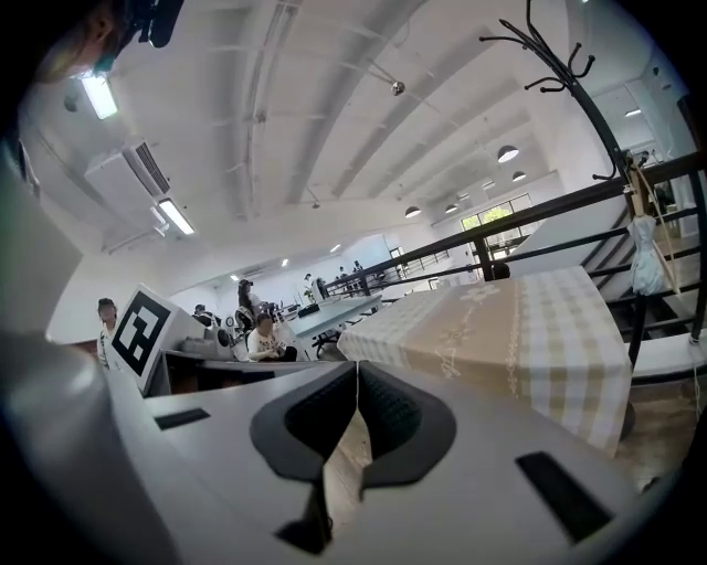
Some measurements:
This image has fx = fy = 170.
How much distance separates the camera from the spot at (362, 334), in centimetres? 72 centimetres.
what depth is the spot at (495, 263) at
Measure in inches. 33 inches.
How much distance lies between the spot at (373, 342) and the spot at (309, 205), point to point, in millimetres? 4850 millimetres.
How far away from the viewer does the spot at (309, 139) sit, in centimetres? 254 centimetres.
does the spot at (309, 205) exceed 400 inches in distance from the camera No.
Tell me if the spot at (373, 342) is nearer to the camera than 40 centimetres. No.
